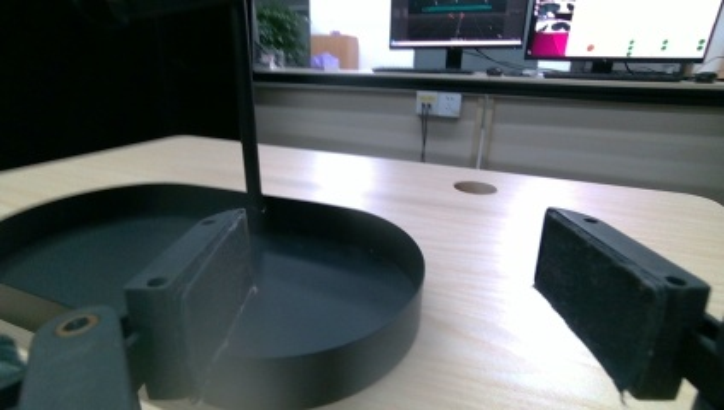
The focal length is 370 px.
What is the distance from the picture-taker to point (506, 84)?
1240 mm

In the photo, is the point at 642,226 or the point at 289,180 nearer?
the point at 642,226

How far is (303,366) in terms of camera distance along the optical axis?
14.5cm

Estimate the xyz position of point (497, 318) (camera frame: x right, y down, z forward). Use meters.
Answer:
(0.078, 0.066, 0.213)

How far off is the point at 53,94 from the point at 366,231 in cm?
92.0

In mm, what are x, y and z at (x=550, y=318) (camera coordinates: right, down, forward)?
(109, 66, 213)

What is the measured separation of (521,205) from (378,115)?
1.187m

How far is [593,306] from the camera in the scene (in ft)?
0.265

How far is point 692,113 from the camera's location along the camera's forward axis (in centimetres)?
105.8

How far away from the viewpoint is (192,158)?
54.5cm

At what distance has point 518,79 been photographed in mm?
1219

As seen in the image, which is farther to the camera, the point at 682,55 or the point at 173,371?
the point at 682,55

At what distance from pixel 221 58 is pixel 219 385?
1.264 m

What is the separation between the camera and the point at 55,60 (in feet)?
2.679

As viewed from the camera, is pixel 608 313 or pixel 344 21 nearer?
pixel 608 313

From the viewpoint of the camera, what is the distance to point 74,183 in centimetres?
42.6

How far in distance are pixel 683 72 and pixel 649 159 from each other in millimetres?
483
